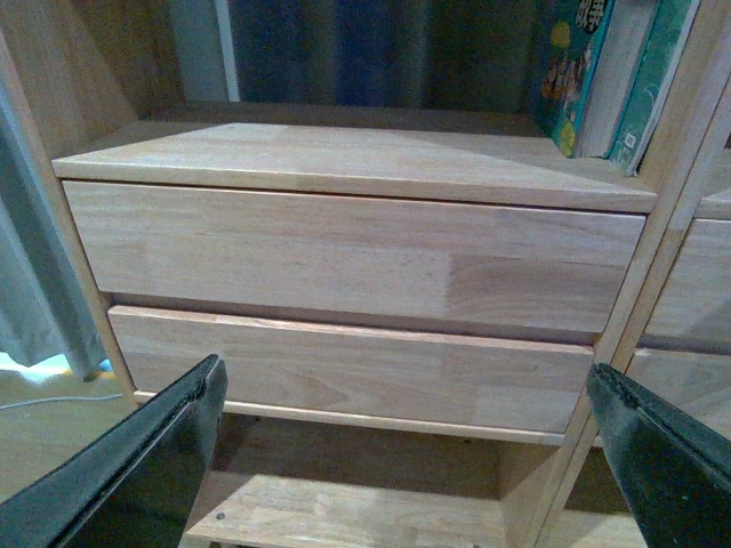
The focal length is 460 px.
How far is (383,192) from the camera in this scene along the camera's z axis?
0.408 metres

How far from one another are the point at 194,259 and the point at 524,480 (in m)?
0.576

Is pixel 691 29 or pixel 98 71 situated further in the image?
pixel 98 71

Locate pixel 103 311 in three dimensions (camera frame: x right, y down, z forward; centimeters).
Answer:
(-30.5, 3.7, 52.7)

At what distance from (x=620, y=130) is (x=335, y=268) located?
31.3 centimetres

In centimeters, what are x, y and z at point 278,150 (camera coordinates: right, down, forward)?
(-9.1, -13.5, 47.4)

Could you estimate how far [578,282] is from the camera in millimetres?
434

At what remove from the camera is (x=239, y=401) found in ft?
1.890

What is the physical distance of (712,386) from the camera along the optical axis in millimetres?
485

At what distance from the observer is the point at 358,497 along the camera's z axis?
0.810 metres

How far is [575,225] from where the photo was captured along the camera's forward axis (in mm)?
404

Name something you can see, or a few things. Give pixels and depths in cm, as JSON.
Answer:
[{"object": "low board", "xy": [344, 515], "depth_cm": 78.1}]

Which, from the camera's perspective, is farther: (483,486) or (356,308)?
(483,486)

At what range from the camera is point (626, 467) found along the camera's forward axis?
88mm

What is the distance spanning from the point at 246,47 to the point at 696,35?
24.54 inches

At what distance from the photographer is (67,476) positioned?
2.54 inches

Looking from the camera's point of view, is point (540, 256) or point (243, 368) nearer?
point (540, 256)

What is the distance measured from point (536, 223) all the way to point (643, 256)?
10.5 centimetres
